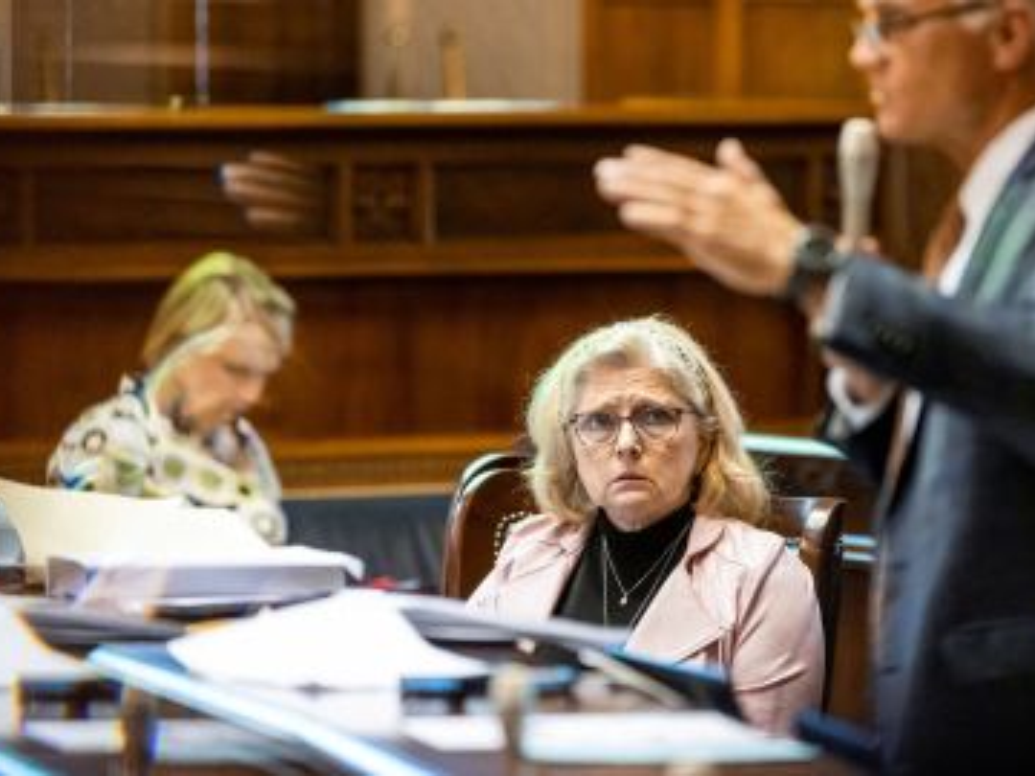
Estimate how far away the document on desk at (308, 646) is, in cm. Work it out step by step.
Endpoints: (180, 662), (480, 662)
Actual size ≈ 27.2 cm
Size in the image = 480 - 180 = 300 px
Focal length ≈ 5820 px
Distance from the camera = focal length * actual size / size in the image = 5820 * 27.2 / 300 = 527.7 cm
